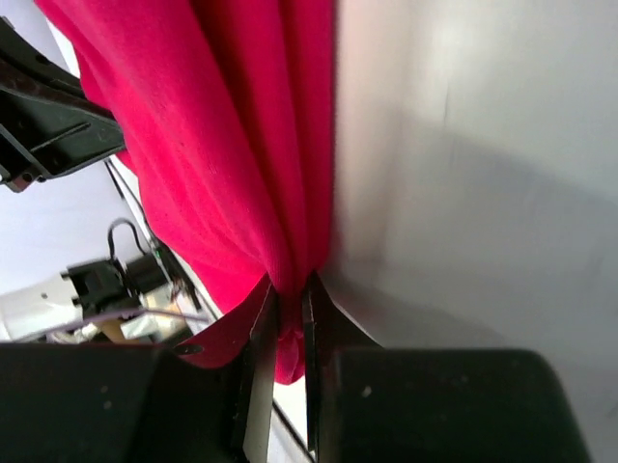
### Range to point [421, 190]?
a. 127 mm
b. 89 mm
b. 89 mm

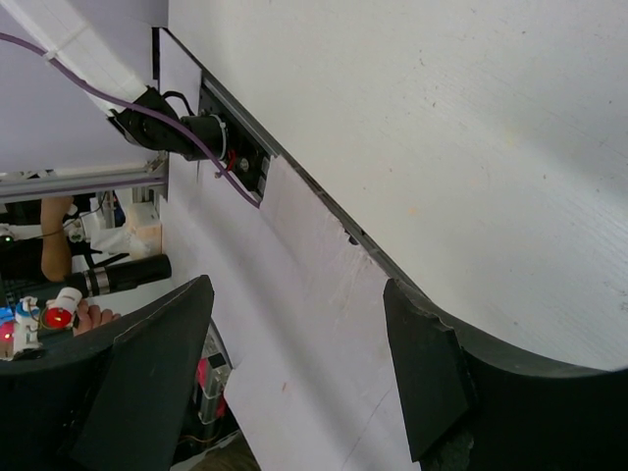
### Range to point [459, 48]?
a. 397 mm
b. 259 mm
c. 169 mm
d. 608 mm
b. 259 mm

